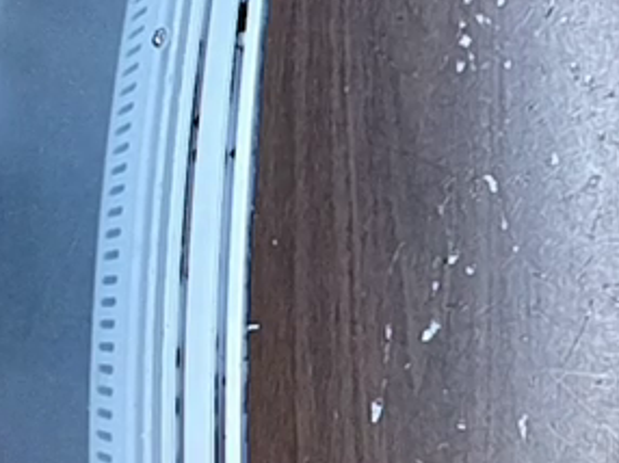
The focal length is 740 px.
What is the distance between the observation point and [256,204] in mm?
287

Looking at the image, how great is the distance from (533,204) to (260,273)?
0.391 feet

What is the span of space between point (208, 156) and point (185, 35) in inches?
2.83

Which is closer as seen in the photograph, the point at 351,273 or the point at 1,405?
the point at 351,273

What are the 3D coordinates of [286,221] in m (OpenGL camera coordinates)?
(-0.008, 0.004, -0.271)

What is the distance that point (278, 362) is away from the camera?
265 mm

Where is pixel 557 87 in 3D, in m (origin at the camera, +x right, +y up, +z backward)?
(0.068, 0.040, -0.191)

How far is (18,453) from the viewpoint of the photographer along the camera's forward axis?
444mm

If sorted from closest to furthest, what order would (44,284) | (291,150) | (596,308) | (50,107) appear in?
(596,308) < (291,150) < (44,284) < (50,107)

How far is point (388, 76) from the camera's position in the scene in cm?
24.2

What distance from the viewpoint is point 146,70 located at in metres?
0.370

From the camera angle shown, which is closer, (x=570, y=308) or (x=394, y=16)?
(x=570, y=308)

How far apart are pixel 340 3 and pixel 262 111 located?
54 millimetres

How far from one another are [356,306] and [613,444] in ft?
0.322

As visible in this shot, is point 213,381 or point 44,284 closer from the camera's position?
point 213,381

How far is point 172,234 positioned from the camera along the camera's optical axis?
328 millimetres

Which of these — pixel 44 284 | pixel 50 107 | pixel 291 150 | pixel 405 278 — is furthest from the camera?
pixel 50 107

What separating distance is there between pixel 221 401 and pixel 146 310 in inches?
2.75

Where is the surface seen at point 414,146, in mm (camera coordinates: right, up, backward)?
(33, 27, -229)

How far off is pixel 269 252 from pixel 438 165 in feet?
0.271

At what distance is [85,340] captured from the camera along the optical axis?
1.244ft

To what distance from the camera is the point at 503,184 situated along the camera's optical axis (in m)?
0.201

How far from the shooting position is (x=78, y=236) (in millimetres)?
401
